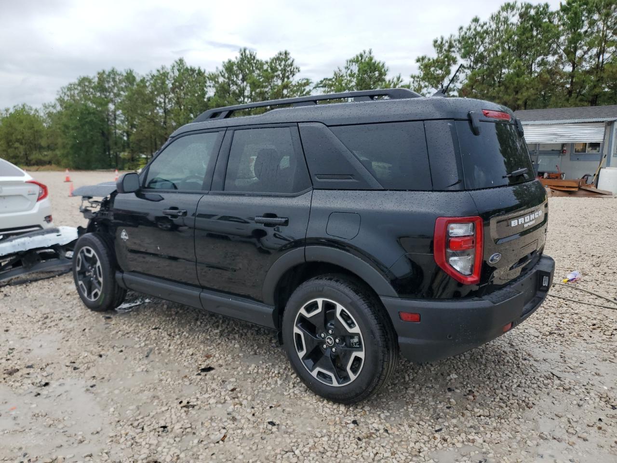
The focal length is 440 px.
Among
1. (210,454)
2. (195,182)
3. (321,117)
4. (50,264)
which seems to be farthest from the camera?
(50,264)

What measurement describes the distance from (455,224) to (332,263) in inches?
31.2

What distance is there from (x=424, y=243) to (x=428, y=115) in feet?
2.47

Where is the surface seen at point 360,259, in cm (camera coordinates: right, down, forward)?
(31, 17, 262)

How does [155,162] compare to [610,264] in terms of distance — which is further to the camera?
[610,264]

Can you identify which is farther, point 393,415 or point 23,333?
point 23,333

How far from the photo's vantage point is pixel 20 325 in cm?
432

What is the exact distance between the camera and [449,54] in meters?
39.8

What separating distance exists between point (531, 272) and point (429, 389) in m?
1.06

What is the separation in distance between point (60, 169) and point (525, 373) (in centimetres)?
5542

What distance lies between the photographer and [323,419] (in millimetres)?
2768

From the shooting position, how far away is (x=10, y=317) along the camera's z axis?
451cm

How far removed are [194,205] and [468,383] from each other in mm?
2452

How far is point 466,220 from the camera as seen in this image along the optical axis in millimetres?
2375

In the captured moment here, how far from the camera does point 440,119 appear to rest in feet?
8.31

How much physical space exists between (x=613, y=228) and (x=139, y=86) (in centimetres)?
4643

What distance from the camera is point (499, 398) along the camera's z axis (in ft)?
9.78

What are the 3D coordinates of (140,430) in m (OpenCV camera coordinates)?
(-1.01, 1.20, 2.66)

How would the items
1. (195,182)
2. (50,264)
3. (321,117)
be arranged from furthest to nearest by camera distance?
(50,264) > (195,182) > (321,117)

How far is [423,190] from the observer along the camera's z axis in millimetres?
2510

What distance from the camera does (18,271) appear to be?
5633mm

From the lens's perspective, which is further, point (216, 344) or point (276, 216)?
point (216, 344)

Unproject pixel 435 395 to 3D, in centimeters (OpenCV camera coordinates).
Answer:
(87, 112, 304)
